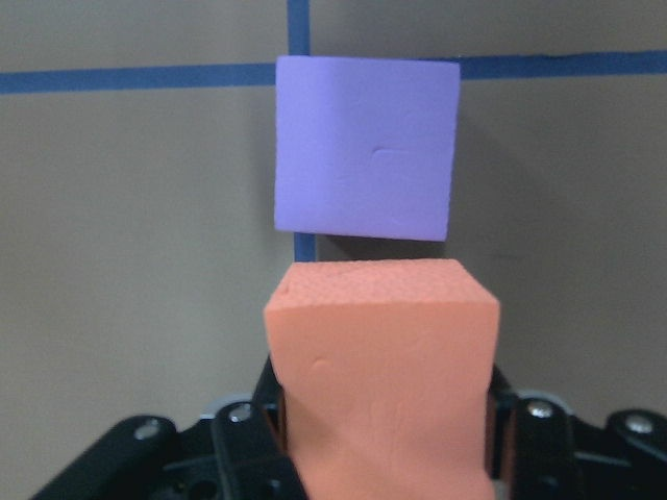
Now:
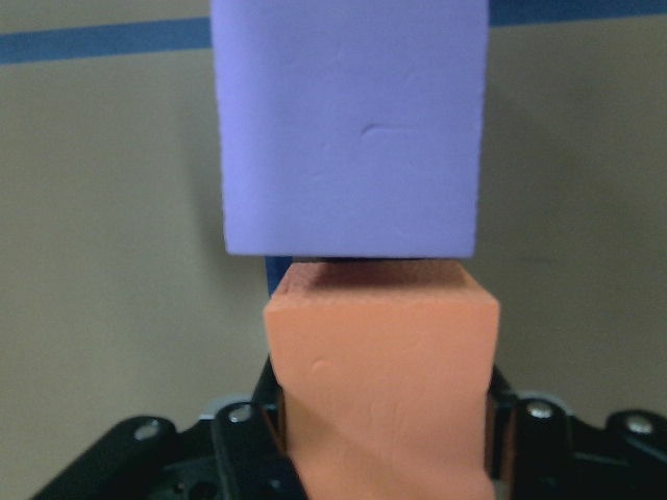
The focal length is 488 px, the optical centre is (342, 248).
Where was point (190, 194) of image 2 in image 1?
[240, 194]
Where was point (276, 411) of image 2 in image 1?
on the gripper
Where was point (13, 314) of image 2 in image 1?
[94, 281]
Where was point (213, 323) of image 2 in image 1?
[250, 296]
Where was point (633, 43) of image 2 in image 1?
[582, 95]
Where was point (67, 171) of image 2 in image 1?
[148, 172]
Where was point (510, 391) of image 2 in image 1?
on the gripper
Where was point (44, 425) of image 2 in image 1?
[109, 372]
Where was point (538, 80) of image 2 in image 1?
[509, 120]
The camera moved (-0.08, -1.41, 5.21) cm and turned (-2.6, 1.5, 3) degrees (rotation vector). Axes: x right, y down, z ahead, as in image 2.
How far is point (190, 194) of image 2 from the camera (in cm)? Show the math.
Match in image 1: (240, 194)
Lens distortion: small
Without the rotation = (240, 194) rotated by (2.6, -1.5, -3) degrees = (223, 177)
Shift in x = 223 - 190 = 33 px
Pixels from centre = 223 - 342 = -119 px
Depth = (focal length * move right - pixels from centre * move ahead) / shift = (488 * (-0.08) - (-119) * 5.21) / 33 = (-39.04 - (-619.99)) / 33 = 580.95 / 33 = 17.6 cm
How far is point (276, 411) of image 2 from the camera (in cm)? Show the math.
Match in image 1: it moves with the camera, so can't triangulate
Depth ≈ 11.8 cm
